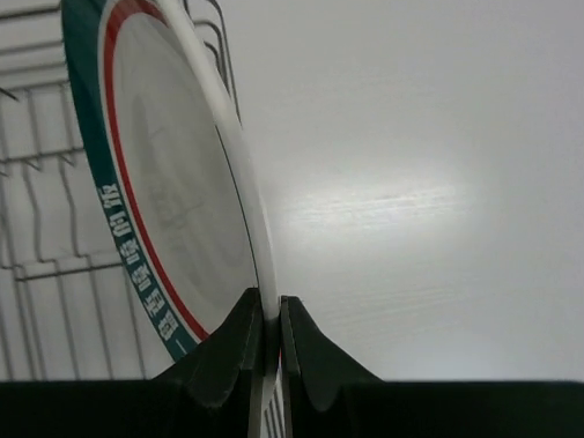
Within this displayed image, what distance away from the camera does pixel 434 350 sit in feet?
1.476

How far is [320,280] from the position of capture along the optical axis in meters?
0.445

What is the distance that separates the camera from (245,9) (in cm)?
44.5

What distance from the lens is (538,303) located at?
17.99 inches

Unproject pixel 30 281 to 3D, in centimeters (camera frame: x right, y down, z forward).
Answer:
(-25.5, 6.1, 43.0)

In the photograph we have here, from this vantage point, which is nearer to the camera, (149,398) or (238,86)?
(149,398)

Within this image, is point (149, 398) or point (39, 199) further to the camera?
point (39, 199)

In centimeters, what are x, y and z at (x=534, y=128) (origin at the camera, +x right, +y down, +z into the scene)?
(24.0, -8.9, 46.0)

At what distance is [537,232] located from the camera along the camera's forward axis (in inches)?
18.04

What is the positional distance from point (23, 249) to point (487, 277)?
1.496 feet

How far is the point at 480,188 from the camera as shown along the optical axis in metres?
0.455

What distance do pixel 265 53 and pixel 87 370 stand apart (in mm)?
355

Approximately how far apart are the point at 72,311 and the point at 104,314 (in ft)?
0.105

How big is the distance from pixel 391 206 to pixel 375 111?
0.094m

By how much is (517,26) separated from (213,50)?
0.301 m

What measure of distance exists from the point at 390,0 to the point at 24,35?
0.355m

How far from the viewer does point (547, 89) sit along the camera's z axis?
0.462 m

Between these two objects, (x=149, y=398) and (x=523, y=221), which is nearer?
(x=149, y=398)

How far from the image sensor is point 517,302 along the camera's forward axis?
456 millimetres

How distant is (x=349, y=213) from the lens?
1.467 feet

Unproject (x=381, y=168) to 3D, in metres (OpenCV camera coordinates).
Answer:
(0.086, -0.049, 0.450)
